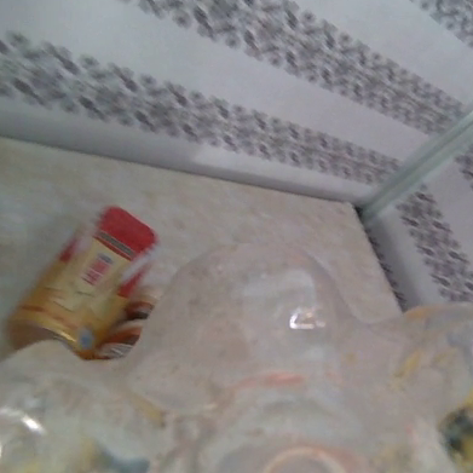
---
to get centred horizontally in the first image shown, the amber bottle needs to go right.
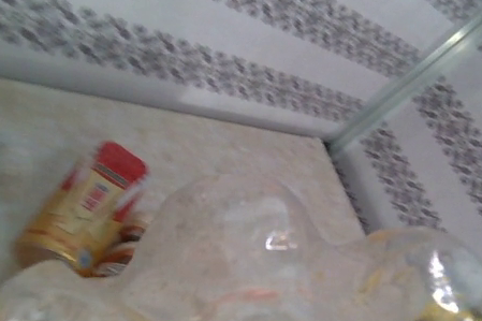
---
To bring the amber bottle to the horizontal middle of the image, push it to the right.
